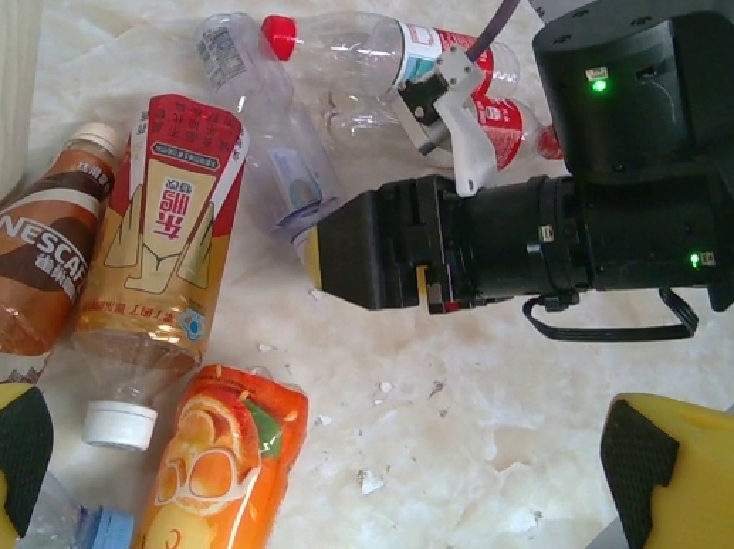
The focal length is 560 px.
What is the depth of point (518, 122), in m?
0.440
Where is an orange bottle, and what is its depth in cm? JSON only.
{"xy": [210, 457], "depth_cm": 23.7}
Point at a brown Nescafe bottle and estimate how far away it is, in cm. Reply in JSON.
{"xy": [33, 251], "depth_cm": 24.7}
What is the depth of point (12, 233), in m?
0.248
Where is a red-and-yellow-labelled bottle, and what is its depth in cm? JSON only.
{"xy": [168, 223], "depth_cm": 27.2}
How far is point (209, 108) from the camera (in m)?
0.315
